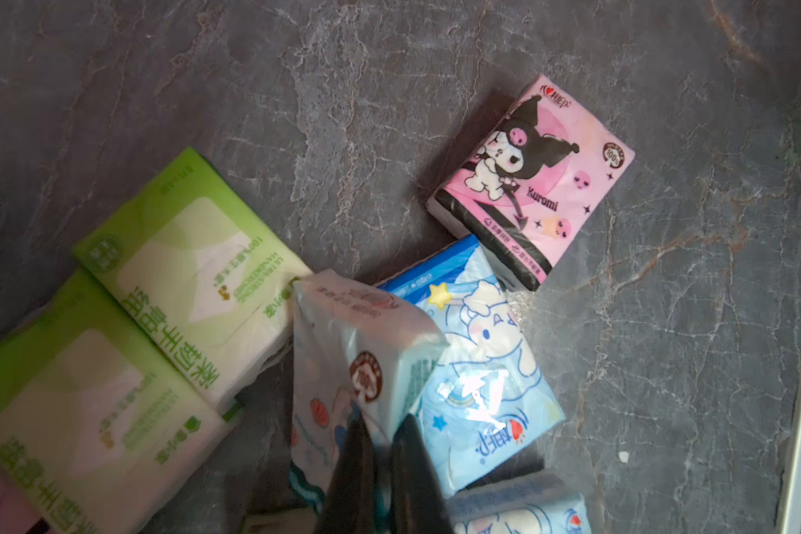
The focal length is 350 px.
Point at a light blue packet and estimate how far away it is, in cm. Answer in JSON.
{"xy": [484, 358], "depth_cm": 12.6}
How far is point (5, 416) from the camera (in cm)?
10.8
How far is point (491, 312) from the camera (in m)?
0.13
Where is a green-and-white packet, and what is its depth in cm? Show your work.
Location: (196, 262)
Endpoints: (133, 199), (276, 355)
Apparent size = √((276 − 133)² + (355 − 199)²) = 212 px
Actual size ≈ 7.2 cm
Depth = focal length × actual size ÷ apparent size = 350 × 7.2 ÷ 212 = 11.9 cm
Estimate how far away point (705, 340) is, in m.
0.17
